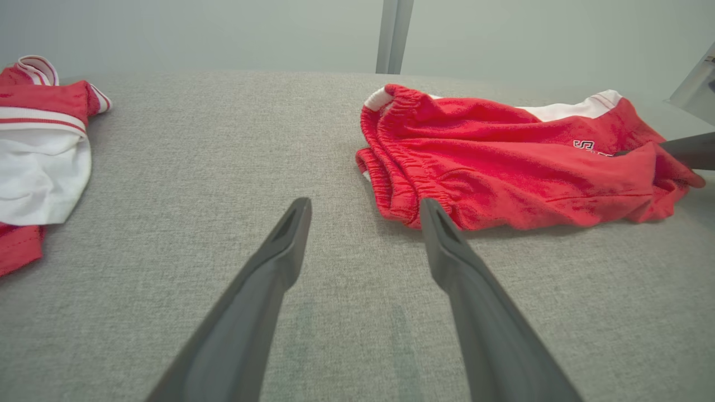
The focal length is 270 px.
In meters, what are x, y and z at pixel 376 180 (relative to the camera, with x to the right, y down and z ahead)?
(0.014, -0.009, 0.184)

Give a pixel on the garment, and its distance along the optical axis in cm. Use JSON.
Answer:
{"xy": [502, 161], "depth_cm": 18.9}

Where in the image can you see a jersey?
[39, 145]

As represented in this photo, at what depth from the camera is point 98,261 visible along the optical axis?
0.469ft

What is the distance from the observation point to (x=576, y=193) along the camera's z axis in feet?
0.615

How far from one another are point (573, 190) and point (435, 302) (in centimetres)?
13.3

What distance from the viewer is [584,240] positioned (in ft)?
0.601

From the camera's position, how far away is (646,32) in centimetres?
66.9

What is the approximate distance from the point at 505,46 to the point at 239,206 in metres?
0.764

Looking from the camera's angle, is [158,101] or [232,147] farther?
[158,101]

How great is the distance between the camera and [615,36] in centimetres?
67.1

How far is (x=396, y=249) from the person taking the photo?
0.542 ft

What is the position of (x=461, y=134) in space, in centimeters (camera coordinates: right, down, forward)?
(7.8, -4.4, 20.4)

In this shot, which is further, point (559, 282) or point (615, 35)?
point (615, 35)

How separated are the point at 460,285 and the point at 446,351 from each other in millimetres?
78

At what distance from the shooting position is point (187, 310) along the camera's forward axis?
0.132 metres

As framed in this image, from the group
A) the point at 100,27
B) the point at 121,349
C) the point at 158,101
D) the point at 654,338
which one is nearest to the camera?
the point at 121,349

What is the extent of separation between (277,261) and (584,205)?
0.695 feet

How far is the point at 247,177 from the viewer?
193 mm
